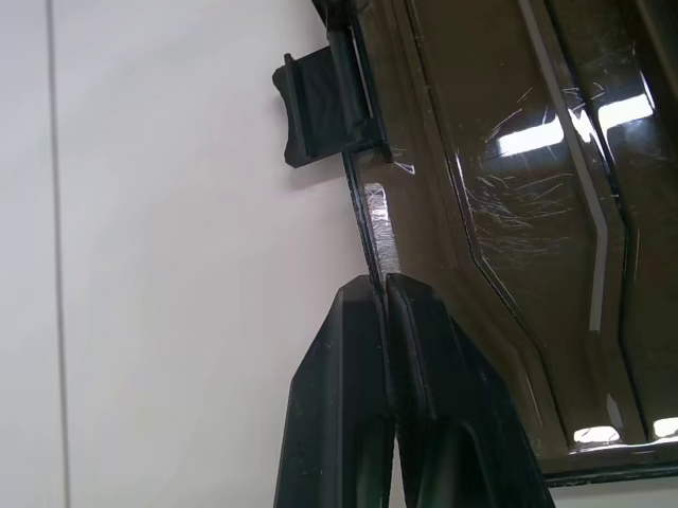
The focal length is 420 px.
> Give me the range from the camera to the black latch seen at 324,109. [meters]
About 0.119 meters.
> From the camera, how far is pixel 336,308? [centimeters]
About 8.0 centimeters.
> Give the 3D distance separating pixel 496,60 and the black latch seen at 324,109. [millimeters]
About 48 millimeters.
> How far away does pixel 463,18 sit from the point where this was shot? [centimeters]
About 11.4 centimeters.
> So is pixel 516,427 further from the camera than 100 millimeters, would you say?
No.
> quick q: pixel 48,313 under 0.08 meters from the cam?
No.
